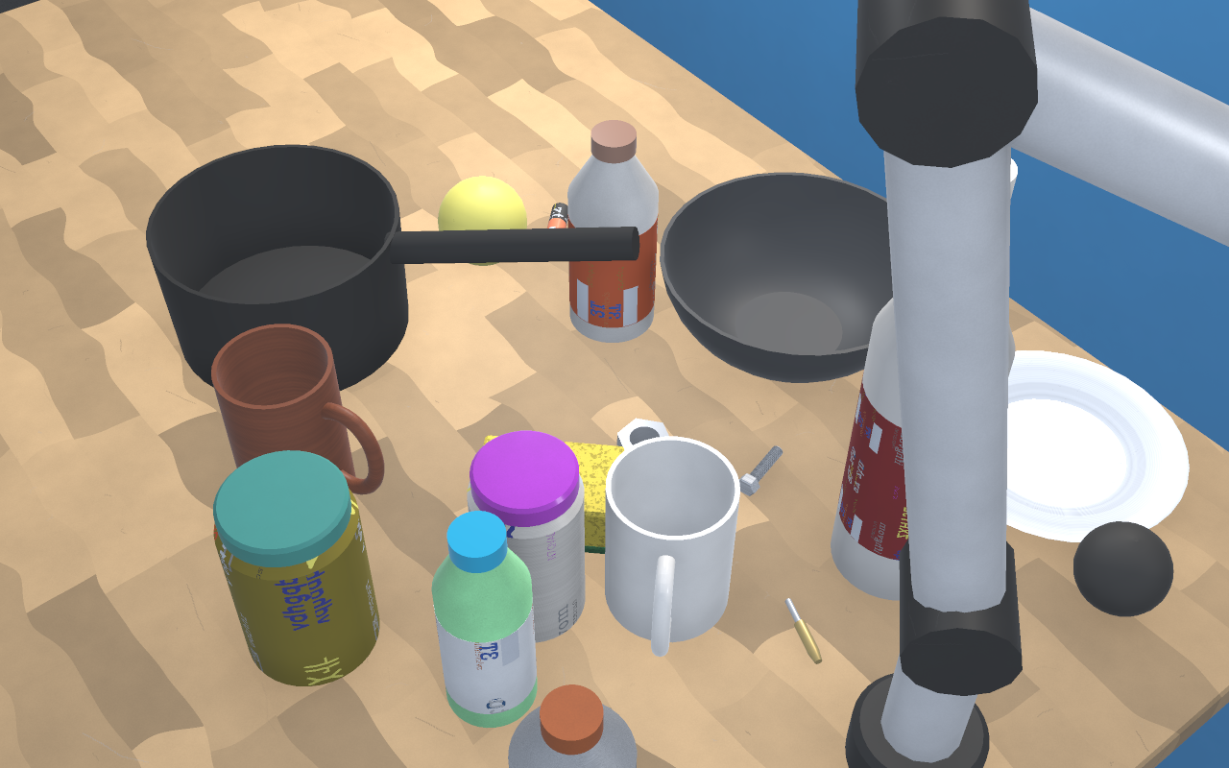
depth check: the bolt located at column 759, row 471 beyond the jar located at column 297, row 566?
yes
Is point column 1172, row 533 further away from the camera than point column 562, row 457?
yes
Estimate depth: the mug located at column 300, row 421.
The estimated depth of the mug located at column 300, row 421 from the camera is 83.3 centimeters.
Need to know the nearer one: point column 186, row 764 or the plate located at column 1087, row 449.
Looking at point column 186, row 764 and the plate located at column 1087, row 449, what sits nearer the lens is point column 186, row 764.
